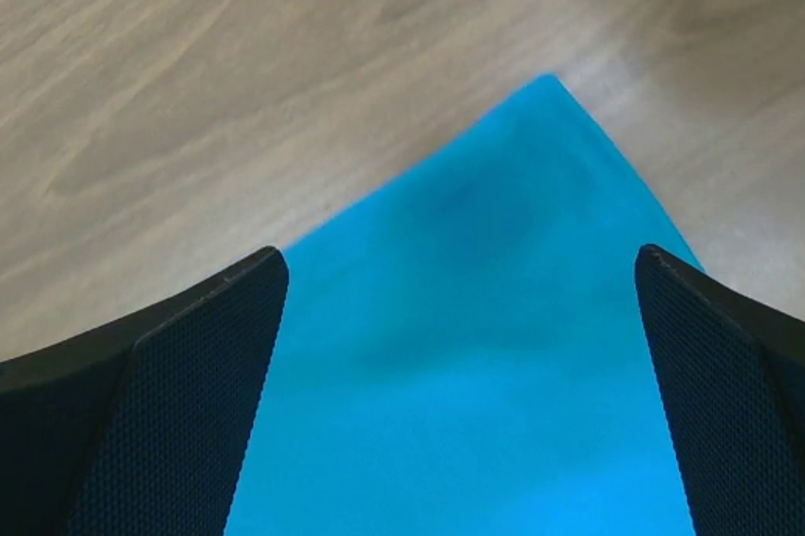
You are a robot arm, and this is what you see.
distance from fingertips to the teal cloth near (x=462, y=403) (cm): 9
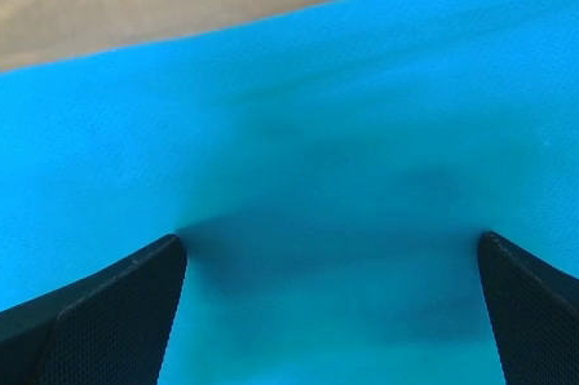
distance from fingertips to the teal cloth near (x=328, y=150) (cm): 3
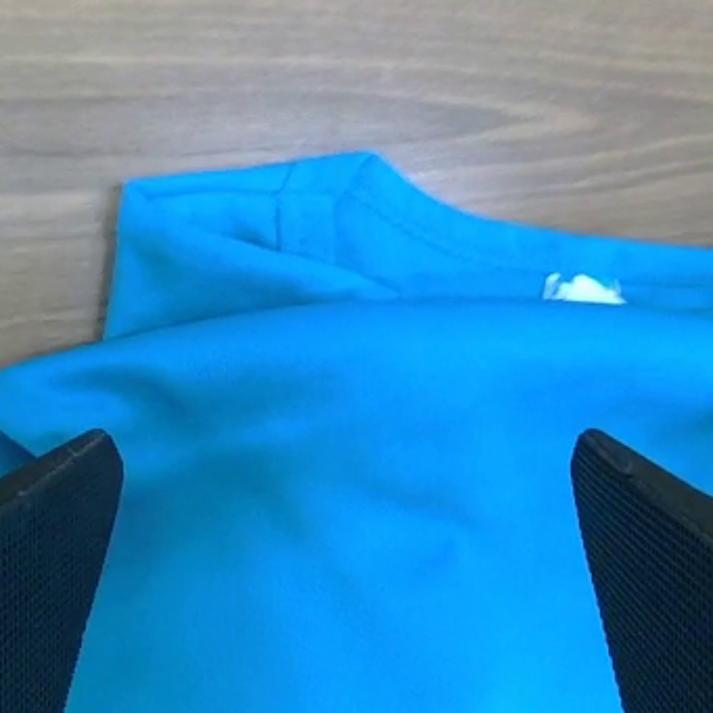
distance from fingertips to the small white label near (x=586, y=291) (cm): 12
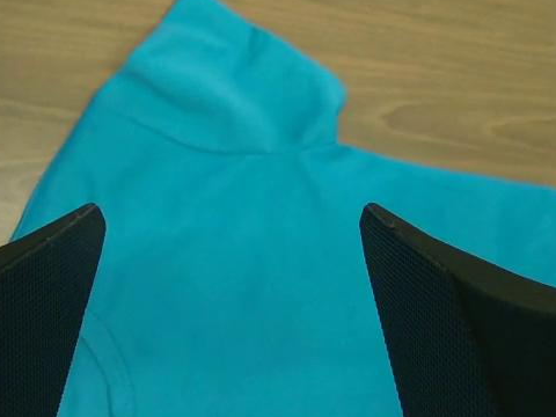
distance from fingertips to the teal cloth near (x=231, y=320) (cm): 18
